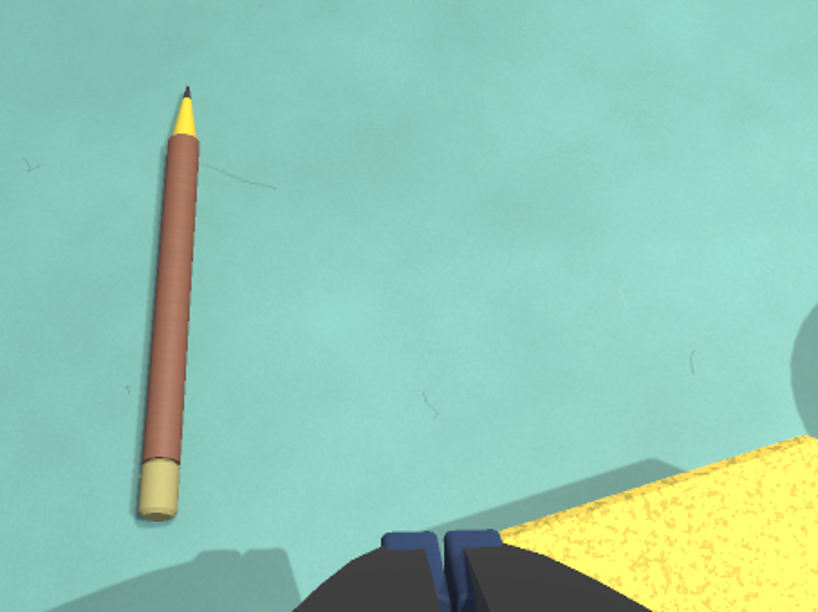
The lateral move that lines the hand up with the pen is 0.056 metres to the left.
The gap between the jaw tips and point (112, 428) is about 0.113 metres.
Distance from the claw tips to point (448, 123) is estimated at 0.149 metres.
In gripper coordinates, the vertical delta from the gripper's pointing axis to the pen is 0.018 metres up.
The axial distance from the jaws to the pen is 0.095 metres.
